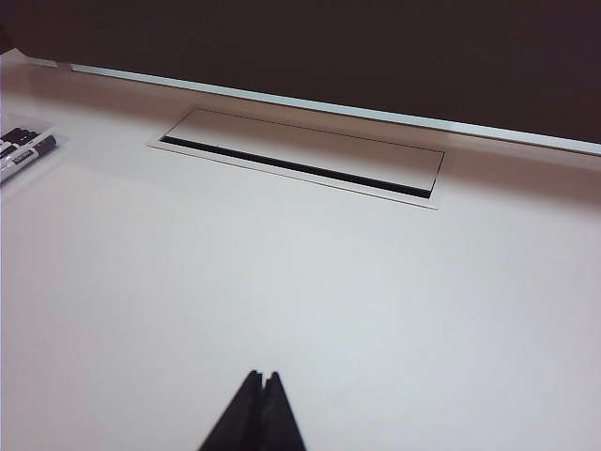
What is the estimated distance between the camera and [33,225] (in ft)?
1.59

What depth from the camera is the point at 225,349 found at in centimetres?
35.6

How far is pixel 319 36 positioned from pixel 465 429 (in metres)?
0.45

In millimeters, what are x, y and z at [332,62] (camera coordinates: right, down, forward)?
(34, -205, 544)

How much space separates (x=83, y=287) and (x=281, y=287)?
0.19 m

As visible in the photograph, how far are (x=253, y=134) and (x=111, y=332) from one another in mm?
321

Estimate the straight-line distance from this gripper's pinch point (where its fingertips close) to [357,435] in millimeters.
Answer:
239

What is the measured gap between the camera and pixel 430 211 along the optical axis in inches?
18.10

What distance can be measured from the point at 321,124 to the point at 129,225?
0.943ft

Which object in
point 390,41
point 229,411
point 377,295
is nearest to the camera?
point 229,411

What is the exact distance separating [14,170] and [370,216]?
45.8 centimetres

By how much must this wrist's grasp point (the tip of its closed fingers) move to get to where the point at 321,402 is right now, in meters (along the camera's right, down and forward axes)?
(0.021, 0.096, 0.224)

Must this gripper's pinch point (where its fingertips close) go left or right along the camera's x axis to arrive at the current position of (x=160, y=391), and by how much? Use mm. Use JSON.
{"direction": "left", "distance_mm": 105}

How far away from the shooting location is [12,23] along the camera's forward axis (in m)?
0.72

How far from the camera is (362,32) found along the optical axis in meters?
0.50

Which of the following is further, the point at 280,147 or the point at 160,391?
the point at 280,147

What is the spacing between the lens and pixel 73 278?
0.42 metres

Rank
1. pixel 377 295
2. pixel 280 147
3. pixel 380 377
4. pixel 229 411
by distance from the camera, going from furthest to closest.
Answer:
pixel 280 147 → pixel 377 295 → pixel 380 377 → pixel 229 411

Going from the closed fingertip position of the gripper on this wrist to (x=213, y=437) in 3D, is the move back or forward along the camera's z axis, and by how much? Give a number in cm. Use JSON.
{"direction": "back", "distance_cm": 1.8}

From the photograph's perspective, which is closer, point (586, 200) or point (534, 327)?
point (534, 327)

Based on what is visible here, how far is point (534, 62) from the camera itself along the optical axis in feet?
1.49

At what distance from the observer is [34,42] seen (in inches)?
29.05

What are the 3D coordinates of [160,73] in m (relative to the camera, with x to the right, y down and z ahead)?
(-0.230, -0.237, 0.677)

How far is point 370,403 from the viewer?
317mm

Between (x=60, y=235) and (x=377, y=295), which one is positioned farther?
(x=60, y=235)

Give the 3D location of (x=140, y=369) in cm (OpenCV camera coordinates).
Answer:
(-13.4, 11.8, 34.9)

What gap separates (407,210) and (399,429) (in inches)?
9.06
